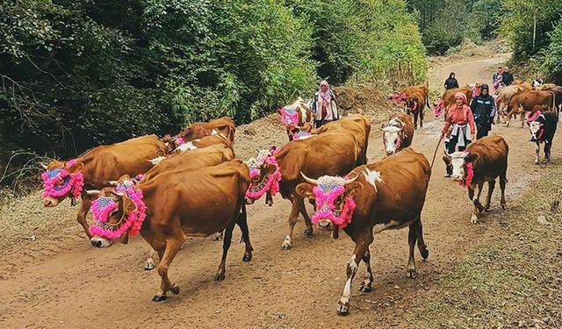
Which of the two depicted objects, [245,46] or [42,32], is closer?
[42,32]

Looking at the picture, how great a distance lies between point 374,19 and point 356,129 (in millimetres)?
29354

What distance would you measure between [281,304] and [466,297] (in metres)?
2.31

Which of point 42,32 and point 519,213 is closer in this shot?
point 519,213

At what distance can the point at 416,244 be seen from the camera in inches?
348

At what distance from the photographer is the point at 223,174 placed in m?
7.80

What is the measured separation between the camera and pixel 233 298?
726 cm

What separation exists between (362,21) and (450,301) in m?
33.8

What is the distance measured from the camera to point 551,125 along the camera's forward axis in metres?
14.2

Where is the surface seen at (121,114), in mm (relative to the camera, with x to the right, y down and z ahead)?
(-4831, -1517, 16375)

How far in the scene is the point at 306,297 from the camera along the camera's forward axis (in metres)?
7.12

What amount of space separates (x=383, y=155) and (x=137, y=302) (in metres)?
10.0

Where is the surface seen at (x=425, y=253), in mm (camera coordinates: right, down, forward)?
(2162, 1341, 8086)

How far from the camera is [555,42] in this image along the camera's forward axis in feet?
102

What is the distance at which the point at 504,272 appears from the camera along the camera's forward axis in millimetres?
7332

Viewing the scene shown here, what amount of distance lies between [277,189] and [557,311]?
14.2 feet

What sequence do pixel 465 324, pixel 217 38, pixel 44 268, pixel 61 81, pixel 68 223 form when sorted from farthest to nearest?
pixel 217 38
pixel 61 81
pixel 68 223
pixel 44 268
pixel 465 324

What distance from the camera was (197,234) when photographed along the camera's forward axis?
7.40 m

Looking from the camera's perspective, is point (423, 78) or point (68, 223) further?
point (423, 78)

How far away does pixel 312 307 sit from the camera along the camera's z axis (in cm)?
681

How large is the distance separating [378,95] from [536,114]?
11.6 m

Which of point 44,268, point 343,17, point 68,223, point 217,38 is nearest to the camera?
point 44,268

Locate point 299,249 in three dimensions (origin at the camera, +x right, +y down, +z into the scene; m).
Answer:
(0.31, 1.41, 8.92)
